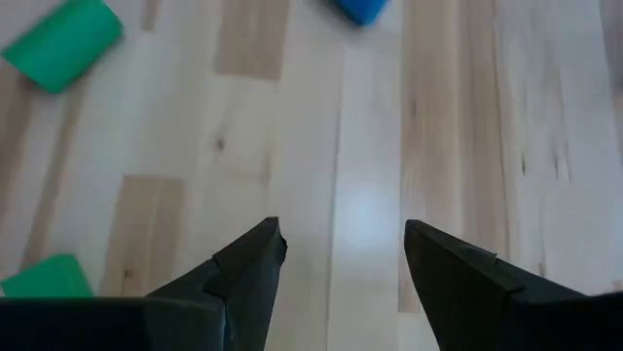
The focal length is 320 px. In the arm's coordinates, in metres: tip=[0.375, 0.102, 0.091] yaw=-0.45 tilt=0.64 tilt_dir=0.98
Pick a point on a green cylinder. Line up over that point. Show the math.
Green cylinder: pixel (56, 49)
Where the gripper would land: (317, 247)
Gap right in the picture ≈ -0.155 m
Gap up in the picture ≈ 0.109 m
Picture right, in the arm's axes = (cos(yaw), sin(yaw)) = (cos(-0.45), sin(-0.45)) = (0.900, -0.435)
Picture up, in the arm's axes = (-sin(yaw), cos(yaw)) = (0.435, 0.900)
Move = gap right × picture right + gap up × picture up = -0.155 × (0.900, -0.435) + 0.109 × (0.435, 0.900) = (-0.092, 0.166) m
New position = tip + move = (0.375, 0.102) + (-0.092, 0.166) = (0.283, 0.268) m
Distance to move = √((-0.092)² + 0.166²) = 0.190 m
Lined up already (within 0.02 m)? 0.190 ≥ 0.02, so no
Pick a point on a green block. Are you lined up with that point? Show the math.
Green block: pixel (54, 279)
Where the gripper would land: (317, 247)
Gap right in the picture ≈ -0.141 m
Gap up in the picture ≈ -0.018 m
Picture right, in the arm's axes = (cos(yaw), sin(yaw)) = (cos(-0.45), sin(-0.45)) = (0.900, -0.435)
Picture up, in the arm's axes = (-sin(yaw), cos(yaw)) = (0.435, 0.900)
Move = gap right × picture right + gap up × picture up = -0.141 × (0.900, -0.435) + (-0.018) × (0.435, 0.900) = (-0.135, 0.045) m
New position = tip + move = (0.375, 0.102) + (-0.135, 0.045) = (0.240, 0.147) m
Distance to move = √((-0.135)² + 0.045²) = 0.142 m
Lined up (within 0.02 m)? 0.142 ≥ 0.02, so no
